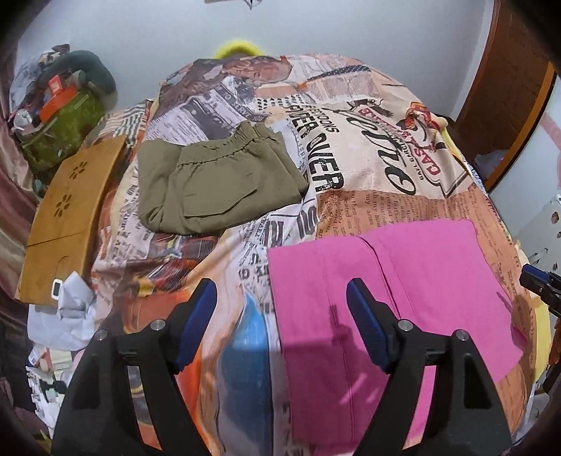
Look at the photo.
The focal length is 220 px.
> Please tell me the depth of the bed at x=367, y=147 as seen from the camera. I need it in mm.
313 mm
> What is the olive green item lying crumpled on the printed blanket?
A folded piece of cloth
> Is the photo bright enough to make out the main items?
Yes, the scene is lit well enough to see the main items clearly.
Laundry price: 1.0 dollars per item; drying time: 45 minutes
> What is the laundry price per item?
1.0 dollars
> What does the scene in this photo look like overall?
Two pieces of cloth, one pink and one olive green, lie on a bed covered with a colorful printed blanket. Black gripper fingers reach in from the bottom of the view. Assorted belongings are cluttered along the left side, and a pale wall stands behind the bed.
